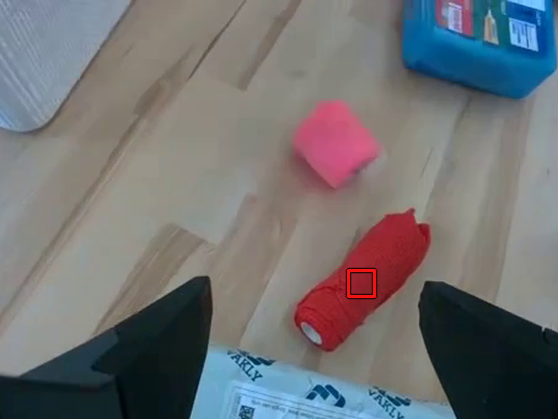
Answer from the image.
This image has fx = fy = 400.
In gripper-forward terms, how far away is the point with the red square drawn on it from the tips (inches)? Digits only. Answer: 6.8
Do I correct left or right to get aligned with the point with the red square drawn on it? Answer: right
